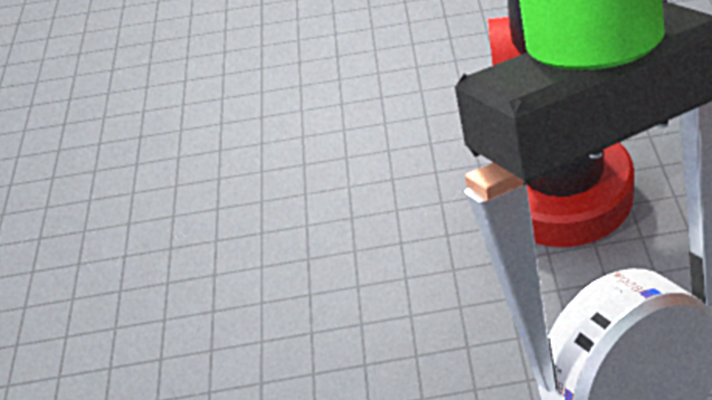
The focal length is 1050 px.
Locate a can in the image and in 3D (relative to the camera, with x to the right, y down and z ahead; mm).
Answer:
[632, 365], at (120, 72, 449)

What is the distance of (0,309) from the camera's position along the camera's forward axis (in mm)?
855

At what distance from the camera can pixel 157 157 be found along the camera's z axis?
0.96m

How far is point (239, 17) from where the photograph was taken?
1093 millimetres

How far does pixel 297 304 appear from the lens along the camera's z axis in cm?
80.6

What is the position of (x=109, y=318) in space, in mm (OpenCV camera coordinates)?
(-187, 90, 829)

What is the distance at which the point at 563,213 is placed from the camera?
0.78 meters

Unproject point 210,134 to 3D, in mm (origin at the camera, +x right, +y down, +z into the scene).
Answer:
(-131, -60, 967)

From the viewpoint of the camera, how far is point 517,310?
427 mm

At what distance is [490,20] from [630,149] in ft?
0.67

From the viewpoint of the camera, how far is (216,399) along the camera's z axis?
75.8 cm

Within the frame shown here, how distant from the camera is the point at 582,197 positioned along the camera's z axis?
786 millimetres
